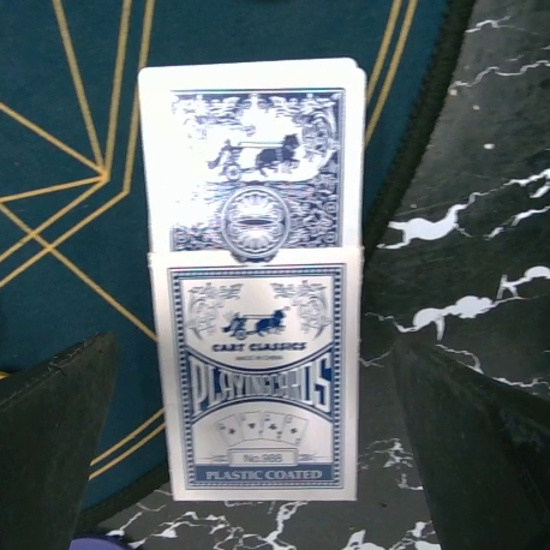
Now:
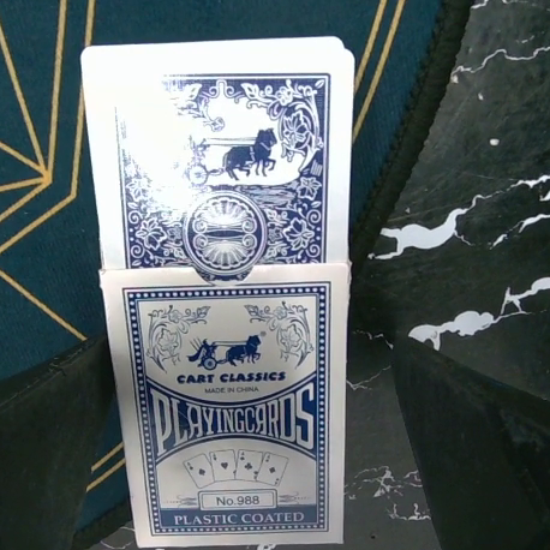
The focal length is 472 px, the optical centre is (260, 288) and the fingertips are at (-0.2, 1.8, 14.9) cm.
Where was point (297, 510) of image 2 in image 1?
[315, 468]
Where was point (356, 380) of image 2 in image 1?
[368, 357]
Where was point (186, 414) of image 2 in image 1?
[219, 379]
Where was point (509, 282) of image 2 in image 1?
[505, 270]
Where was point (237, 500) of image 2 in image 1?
[262, 457]
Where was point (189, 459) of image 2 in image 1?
[221, 419]
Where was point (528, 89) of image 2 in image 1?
[518, 100]
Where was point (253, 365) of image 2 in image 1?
[278, 336]
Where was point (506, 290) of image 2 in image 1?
[502, 277]
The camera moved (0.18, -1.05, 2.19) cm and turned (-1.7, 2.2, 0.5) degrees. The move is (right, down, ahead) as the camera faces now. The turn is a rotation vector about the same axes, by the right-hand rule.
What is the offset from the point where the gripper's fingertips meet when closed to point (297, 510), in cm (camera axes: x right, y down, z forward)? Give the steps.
In image 1: (315, 468)
Lens distortion: small
With the camera's turn undone = (315, 468) rotated by (1.7, -2.2, -0.5) degrees = (298, 451)
Shift in y = 451 - 510 = -59 px
Pixels from centre = 451 - 288 = 163 px
Depth = (focal length * move down - pixels from centre * move ahead) / shift = (472 * (-1.05) - 163 * 2.19) / (-59) = (-495.6 - 356.97) / (-59) = -852.57 / (-59) = 14.5 cm
Right of the camera = (x - centre x) * depth / focal length = (297 - 260) * 14.5 / 472 = 1.1 cm
Down from the camera = (y - centre y) * depth / focal length = (510 - 288) * 14.5 / 472 = 6.8 cm
From the fingertips = (right, down, depth) - fingertips = (1.1, 6.8, 14.5) - (-0.2, 1.8, 14.9) = (1.3, 5.0, -0.4) cm
Between the fingers? no
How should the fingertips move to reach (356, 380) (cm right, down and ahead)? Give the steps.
In image 1: (368, 357)
Lens distortion: small
With the camera's turn undone = (368, 357) rotated by (1.7, -2.2, -0.5) degrees = (349, 341)
Shift in y = 341 - 380 = -39 px
Pixels from centre = 341 - 288 = 53 px
Depth = (focal length * move down - pixels from centre * move ahead) / shift = (472 * (-1.05) - 53 * 2.19) / (-39) = (-495.6 - 116.07) / (-39) = -611.67 / (-39) = 15.7 cm
Right of the camera = (x - centre x) * depth / focal length = (356 - 260) * 15.7 / 472 = 3.2 cm
Down from the camera = (y - centre y) * depth / focal length = (380 - 288) * 15.7 / 472 = 3.1 cm
From the fingertips = (right, down, depth) - fingertips = (3.2, 3.1, 15.7) - (-0.2, 1.8, 14.9) = (3.4, 1.3, 0.8) cm
Between the fingers? maybe
